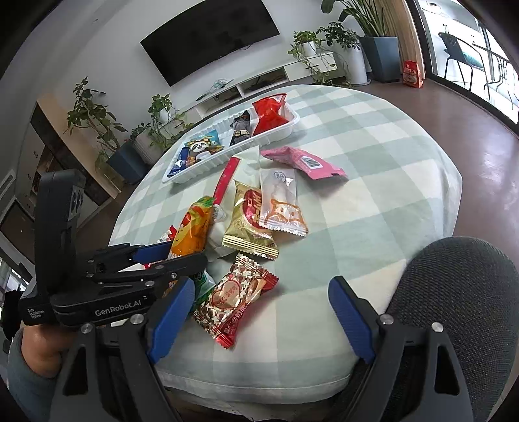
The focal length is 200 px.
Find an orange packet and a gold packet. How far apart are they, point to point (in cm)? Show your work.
Orange packet: at (191, 229), depth: about 17.1 cm
Gold packet: at (249, 220), depth: about 17.2 cm
Difference in the image plane: about 5.3 cm
Depth difference = 17.2 - 17.1 = 0.1 cm
Total distance = sqrt(difference in the image plane^2 + depth difference^2) = sqrt(5.3^2 + 0.1^2) = 5.3 cm
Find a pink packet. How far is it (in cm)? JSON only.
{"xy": [305, 162], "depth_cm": 19.2}
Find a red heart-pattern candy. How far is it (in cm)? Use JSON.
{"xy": [235, 300], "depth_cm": 14.0}
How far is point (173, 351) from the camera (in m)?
0.15
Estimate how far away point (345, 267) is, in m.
0.14
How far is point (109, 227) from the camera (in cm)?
184.1
